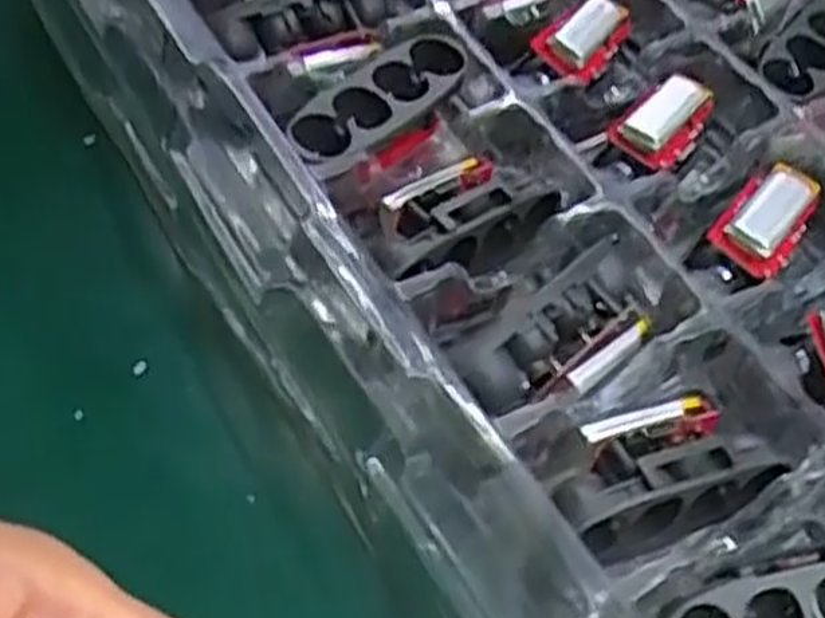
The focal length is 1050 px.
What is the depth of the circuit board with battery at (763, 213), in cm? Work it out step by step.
Edges: (809, 175), (733, 265)
Physical size ≈ 3.2 cm
Size in pixels = sqrt((809 - 733)^2 + (265 - 175)^2) = 118 px
Depth = focal length * physical size / size in pixels = 1050 * 3.2 / 118 = 28.5 cm
